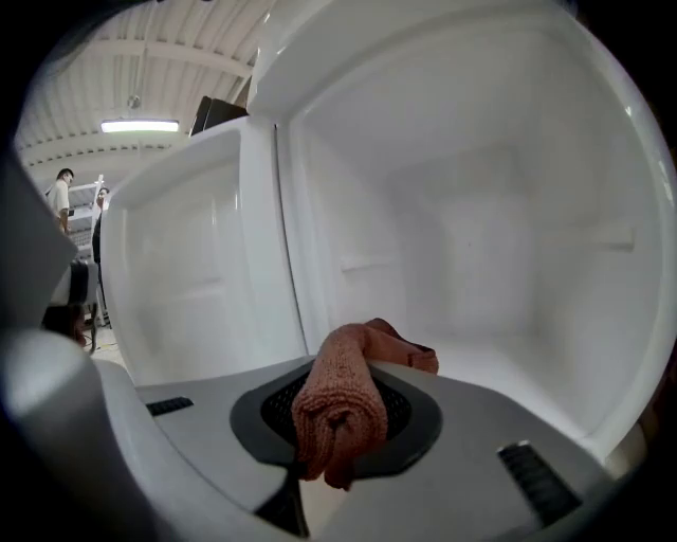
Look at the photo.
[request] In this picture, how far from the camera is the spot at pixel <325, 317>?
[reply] 12.7 centimeters
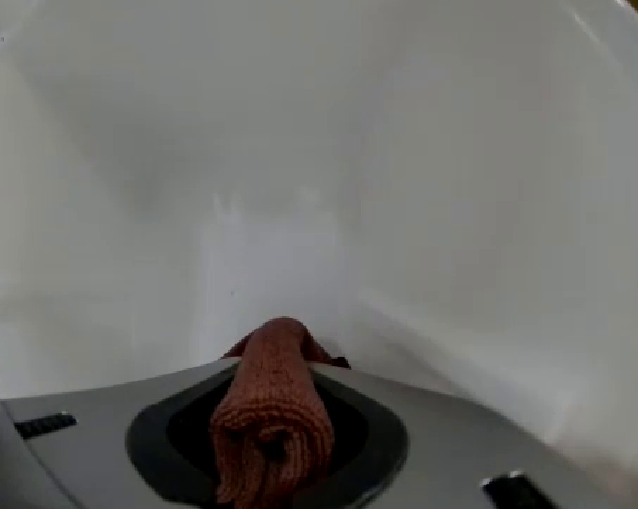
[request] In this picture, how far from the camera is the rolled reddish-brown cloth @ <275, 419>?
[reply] 5.1 centimeters
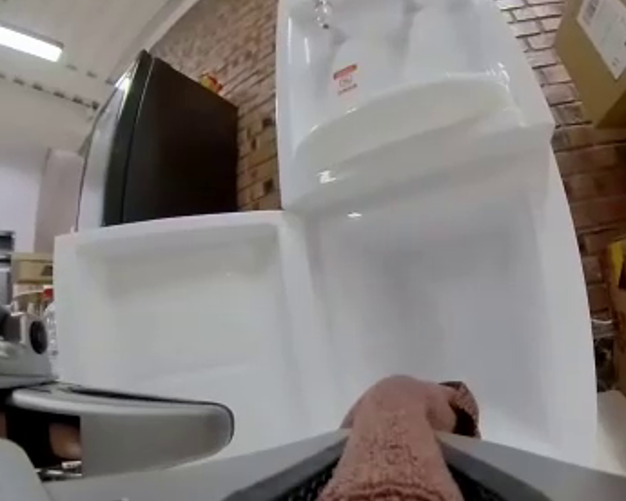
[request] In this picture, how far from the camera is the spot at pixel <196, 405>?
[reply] 14.0 centimeters
